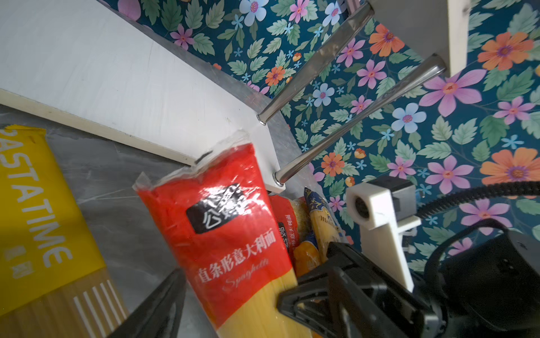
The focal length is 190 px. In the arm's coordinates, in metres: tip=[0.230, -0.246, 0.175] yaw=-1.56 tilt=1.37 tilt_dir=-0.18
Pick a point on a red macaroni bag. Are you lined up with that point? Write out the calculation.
Red macaroni bag: at (209, 204)
Going straight down, the gripper lands at: (166, 320)
Gap right in the image ≈ -0.029 m, ignoring height (the point only appears right of the landing spot because of the viewpoint)
Gap up in the image ≈ 0.036 m
Image right, in the arm's axes = (cos(yaw), sin(yaw)) = (cos(-1.56), sin(-1.56)) = (0.011, -1.000)
Image up, in the arm's axes = (-sin(yaw), cos(yaw)) = (1.000, 0.011)
Move = gap right * image right + gap up * image up = -0.029 * (0.011, -1.000) + 0.036 * (1.000, 0.011) = (0.036, 0.029) m
Goal = tip + move = (0.230, -0.246) + (0.036, 0.029) = (0.266, -0.217) m
Length of the move = sqrt(0.036^2 + 0.029^2) = 0.046 m
Lined up (within 0.02 m)? 0.046 >= 0.02, so no
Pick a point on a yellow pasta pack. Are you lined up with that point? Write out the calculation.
Yellow pasta pack: at (49, 252)
Going straight down, the gripper lands at: (166, 320)
Gap right in the image ≈ -0.089 m
Gap up in the image ≈ 0.031 m
Image right, in the arm's axes = (cos(yaw), sin(yaw)) = (cos(-1.56), sin(-1.56)) = (0.011, -1.000)
Image up, in the arm's axes = (-sin(yaw), cos(yaw)) = (1.000, 0.011)
Move = gap right * image right + gap up * image up = -0.089 * (0.011, -1.000) + 0.031 * (1.000, 0.011) = (0.030, 0.089) m
Goal = tip + move = (0.230, -0.246) + (0.030, 0.089) = (0.260, -0.157) m
Length of the move = sqrt(0.030^2 + 0.089^2) = 0.094 m
Lined up (within 0.02 m)? 0.094 >= 0.02, so no
